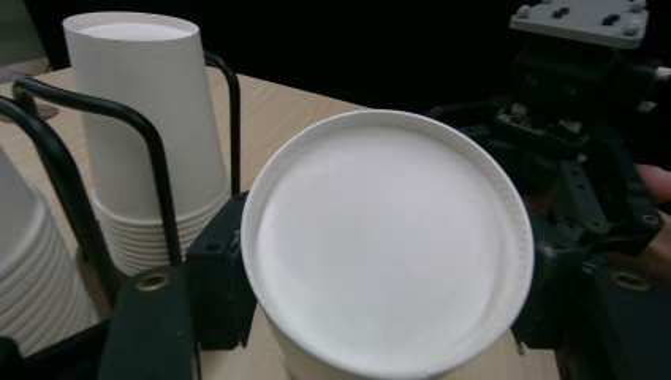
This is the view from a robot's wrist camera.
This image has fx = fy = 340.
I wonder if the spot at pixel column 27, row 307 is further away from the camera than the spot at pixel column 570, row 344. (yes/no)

Yes.

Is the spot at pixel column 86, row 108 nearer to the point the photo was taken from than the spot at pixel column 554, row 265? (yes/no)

No.

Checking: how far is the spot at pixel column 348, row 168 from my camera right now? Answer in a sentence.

Looking through the camera, the spot at pixel column 348, row 168 is about 0.083 m away.

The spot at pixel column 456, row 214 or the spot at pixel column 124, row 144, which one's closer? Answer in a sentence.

Looking at the spot at pixel column 124, row 144 and the spot at pixel column 456, row 214, what sits nearer the lens is the spot at pixel column 456, row 214.

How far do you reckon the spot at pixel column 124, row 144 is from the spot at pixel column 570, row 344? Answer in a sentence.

The distance separating the spot at pixel column 124, row 144 and the spot at pixel column 570, row 344 is roughly 0.176 m.

